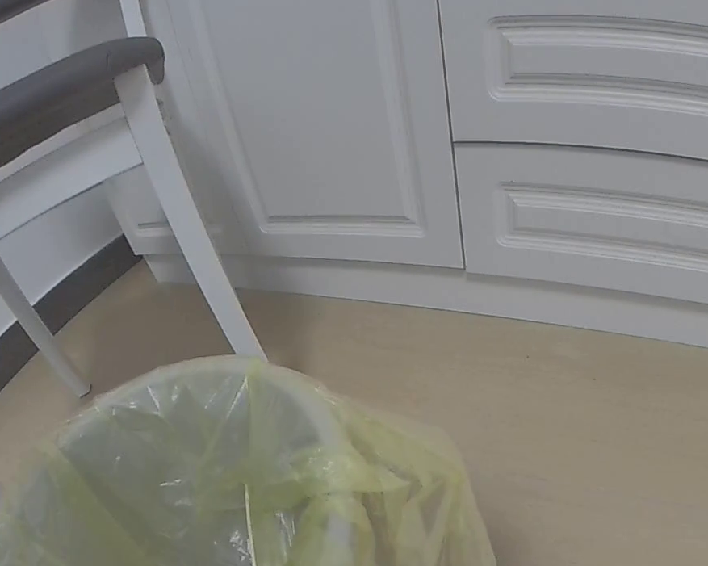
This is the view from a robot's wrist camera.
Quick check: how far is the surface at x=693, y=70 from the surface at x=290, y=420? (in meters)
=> About 0.455 m.
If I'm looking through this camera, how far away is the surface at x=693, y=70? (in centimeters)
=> About 30.4 cm.
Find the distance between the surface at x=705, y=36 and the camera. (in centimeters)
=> About 28.3 cm.
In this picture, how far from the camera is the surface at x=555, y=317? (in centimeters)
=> About 54.8 cm.
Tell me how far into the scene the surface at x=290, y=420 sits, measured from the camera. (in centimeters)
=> About 21.3 cm.
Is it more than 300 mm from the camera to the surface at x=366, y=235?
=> Yes.
